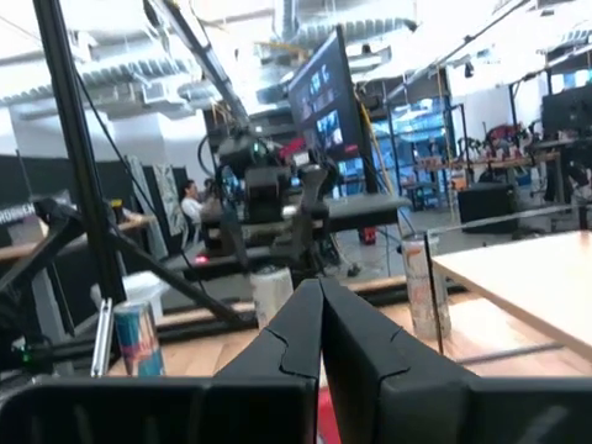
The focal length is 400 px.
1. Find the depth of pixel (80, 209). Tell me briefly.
I'd say 2.4 feet.
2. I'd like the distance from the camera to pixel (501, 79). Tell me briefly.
Estimated at 16.1 feet.
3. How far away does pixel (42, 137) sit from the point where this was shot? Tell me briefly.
Somewhere near 12.6 feet.
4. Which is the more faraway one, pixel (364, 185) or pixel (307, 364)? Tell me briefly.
Pixel (364, 185) is the farther one.
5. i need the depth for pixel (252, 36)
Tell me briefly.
About 14.0 feet.
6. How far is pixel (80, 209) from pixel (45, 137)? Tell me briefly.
roughly 12.5 feet
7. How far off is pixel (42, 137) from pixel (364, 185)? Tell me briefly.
Around 11.5 feet, point to point.
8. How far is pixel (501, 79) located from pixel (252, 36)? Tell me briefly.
Somewhere around 10.0 feet.
